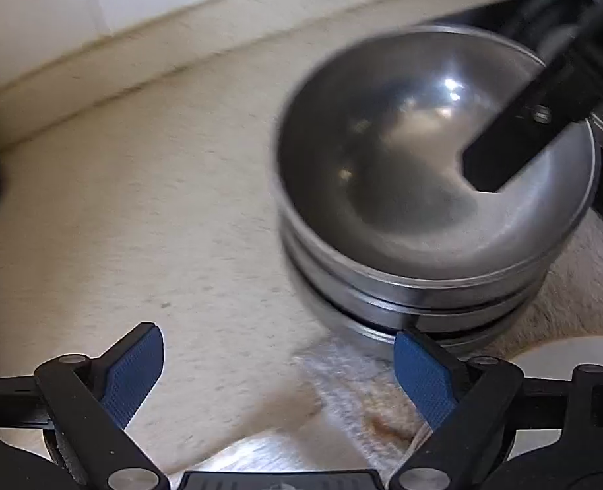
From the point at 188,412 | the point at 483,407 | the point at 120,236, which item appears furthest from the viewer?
the point at 120,236

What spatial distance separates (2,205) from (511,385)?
315mm

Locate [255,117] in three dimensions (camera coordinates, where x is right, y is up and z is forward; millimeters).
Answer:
(-30, 83, 313)

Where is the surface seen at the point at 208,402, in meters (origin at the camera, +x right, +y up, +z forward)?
(-0.040, -0.070, 0.208)

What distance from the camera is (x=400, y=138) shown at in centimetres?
20.0

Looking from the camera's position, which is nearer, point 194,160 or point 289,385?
point 289,385

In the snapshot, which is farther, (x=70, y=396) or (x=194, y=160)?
(x=194, y=160)

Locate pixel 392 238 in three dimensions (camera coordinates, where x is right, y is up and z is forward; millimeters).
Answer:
(34, 2, 184)

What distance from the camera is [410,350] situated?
12.9 centimetres

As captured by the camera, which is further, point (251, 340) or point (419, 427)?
point (251, 340)

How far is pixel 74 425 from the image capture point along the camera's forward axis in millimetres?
73

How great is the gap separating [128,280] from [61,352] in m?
0.052

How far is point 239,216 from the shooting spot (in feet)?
0.878

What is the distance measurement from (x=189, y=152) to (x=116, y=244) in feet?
0.250

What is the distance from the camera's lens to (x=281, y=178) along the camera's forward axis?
162mm

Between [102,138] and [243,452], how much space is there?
23.2cm

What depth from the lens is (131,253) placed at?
10.14 inches

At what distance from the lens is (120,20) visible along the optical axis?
30.9 cm

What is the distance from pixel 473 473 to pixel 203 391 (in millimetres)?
165

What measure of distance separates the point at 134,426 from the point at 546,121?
19.9 cm

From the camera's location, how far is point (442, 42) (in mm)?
178

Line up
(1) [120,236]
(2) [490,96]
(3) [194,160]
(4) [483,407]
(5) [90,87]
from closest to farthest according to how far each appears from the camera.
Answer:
(4) [483,407] → (2) [490,96] → (1) [120,236] → (3) [194,160] → (5) [90,87]

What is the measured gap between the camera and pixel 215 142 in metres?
0.302
